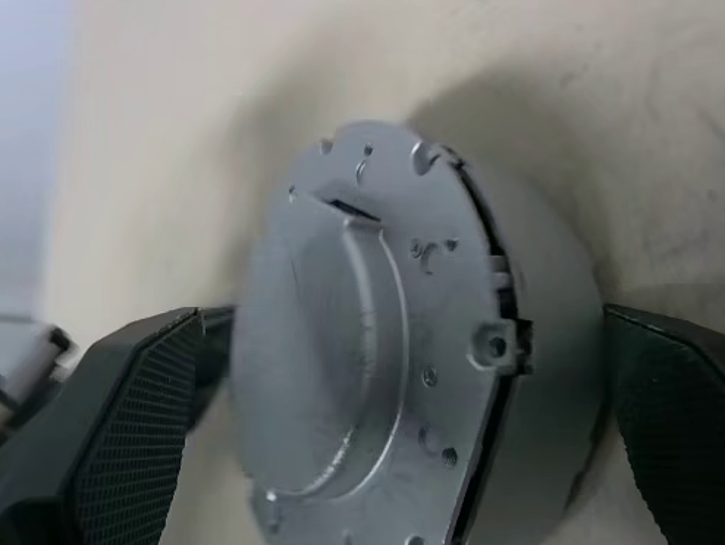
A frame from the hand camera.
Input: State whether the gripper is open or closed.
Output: The gripper is open, with its fingers apart on either side of the grey metal part.
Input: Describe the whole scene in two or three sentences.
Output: A round, grey metal housing with a raised section and several screw holes on its face sits in front of a pale, off-white surface. Dark, textured gripper fingers are visible on the left and right sides of it. Another partly visible, blurry grey and black item is at the left edge.
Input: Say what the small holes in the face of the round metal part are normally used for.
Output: Holes like these are normally used for screws or other fasteners that hold parts together.
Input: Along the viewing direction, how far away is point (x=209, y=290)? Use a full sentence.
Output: Relative to the camera, point (x=209, y=290) sits at a depth of 25 cm.
